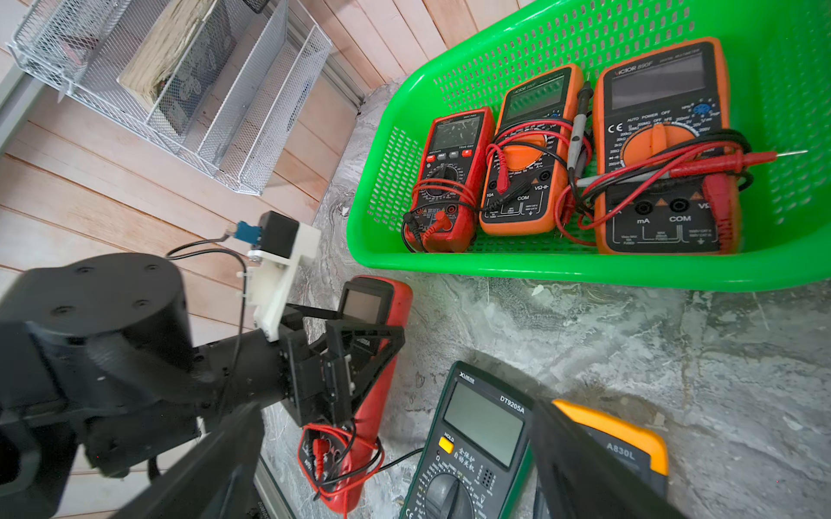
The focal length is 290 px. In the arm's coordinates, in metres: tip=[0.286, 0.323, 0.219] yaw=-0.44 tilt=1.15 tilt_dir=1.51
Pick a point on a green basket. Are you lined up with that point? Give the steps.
Green basket: at (562, 271)
Spot straight below the gripper: (566, 438)
Error right in the picture ≈ 0.045 m
Error up in the picture ≈ 0.083 m
Picture right, in the arm's axes = (cos(yaw), sin(yaw)) = (cos(-0.44), sin(-0.44)) = (0.905, -0.426)
Picture up, in the arm's axes = (-sin(yaw), cos(yaw)) = (0.426, 0.905)
Move = error right × picture right + error up × picture up = 0.045 × (0.905, -0.426) + 0.083 × (0.426, 0.905) = (0.076, 0.056) m
Goal = tip + move = (0.286, 0.323) + (0.076, 0.056) = (0.362, 0.379) m
Length of the move = √(0.076² + 0.056²) = 0.094 m
Lined up (within 0.02 m)? 0.094 ≥ 0.02, so no
